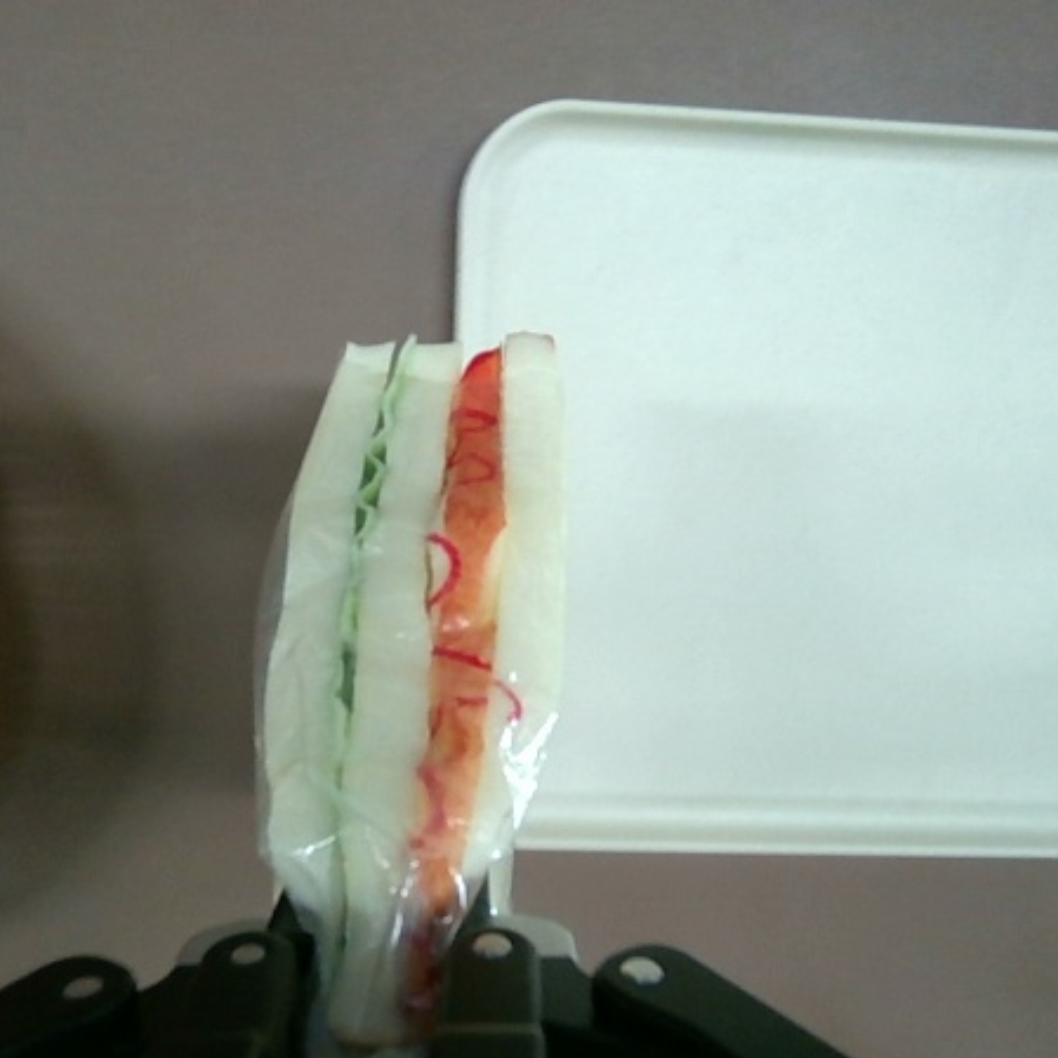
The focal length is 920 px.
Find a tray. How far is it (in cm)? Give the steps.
Location: (877, 472)
Endpoints: (850, 855), (860, 120)
Size in pixels = √((860 − 850)² + (855 − 120)²) = 735 px
Actual size ≈ 27.7 cm
Depth = focal length × actual size / size in pixels = 920 × 27.7 / 735 = 34.7 cm
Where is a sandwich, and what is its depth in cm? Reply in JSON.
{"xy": [422, 684], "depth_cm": 14.6}
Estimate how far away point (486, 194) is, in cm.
30.3
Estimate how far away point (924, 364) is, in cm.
32.3
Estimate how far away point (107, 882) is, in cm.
37.1
